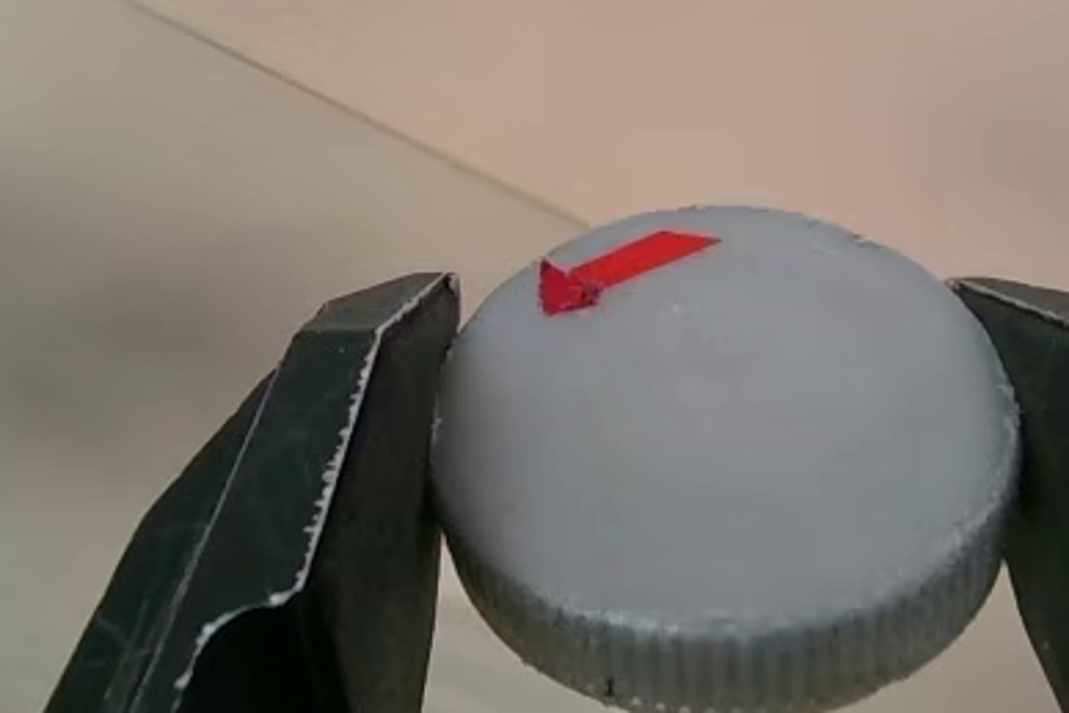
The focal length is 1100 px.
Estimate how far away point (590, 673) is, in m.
0.074
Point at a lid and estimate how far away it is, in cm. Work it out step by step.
Position in the image: (725, 455)
Edges: (433, 465), (1018, 465)
Apparent span = 1018 - 433 = 585 px
Actual span ~ 4.5 cm
Distance = focal length * actual span / apparent span = 1100 * 4.5 / 585 = 8.5 cm
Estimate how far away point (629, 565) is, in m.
0.075
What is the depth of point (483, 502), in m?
0.081
